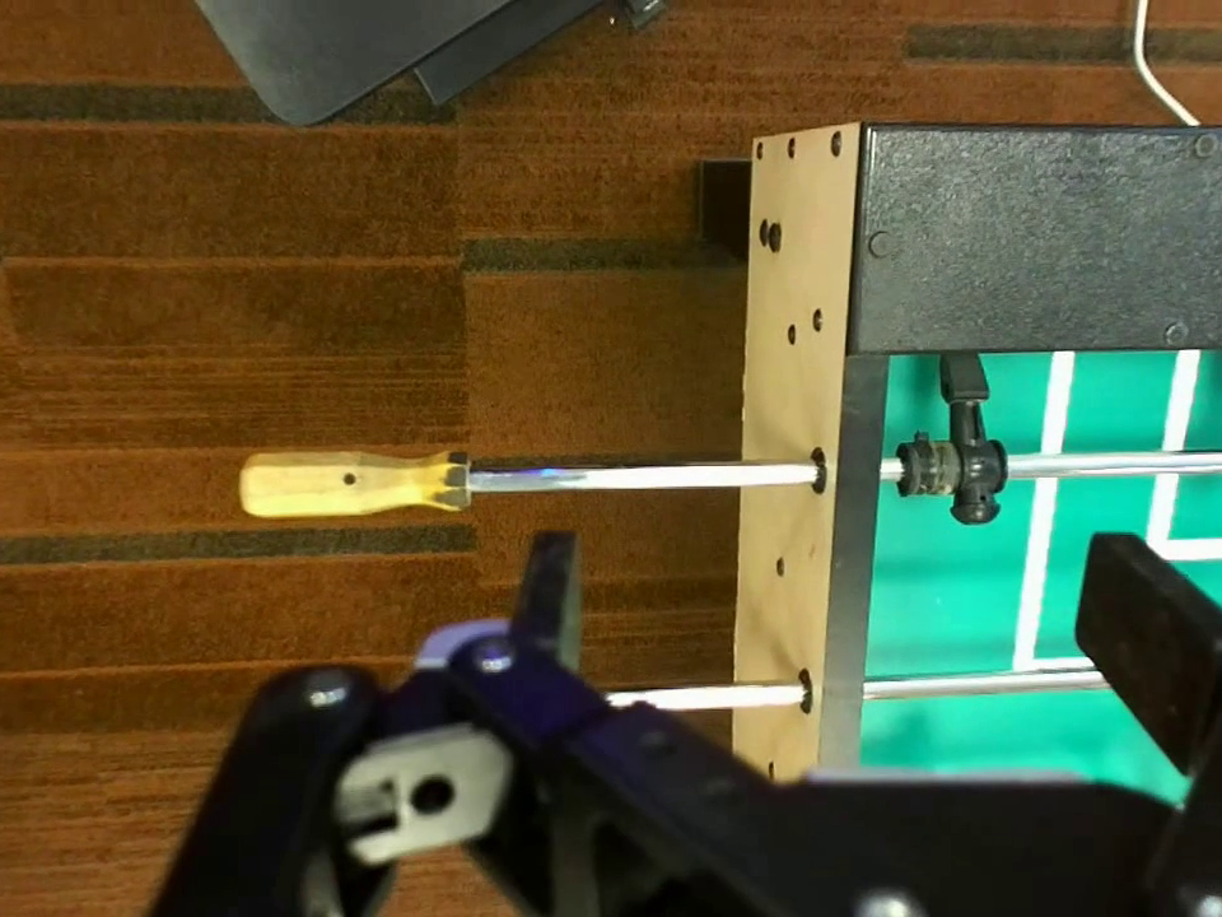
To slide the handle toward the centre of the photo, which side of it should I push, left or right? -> left
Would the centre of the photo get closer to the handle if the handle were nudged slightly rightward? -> yes
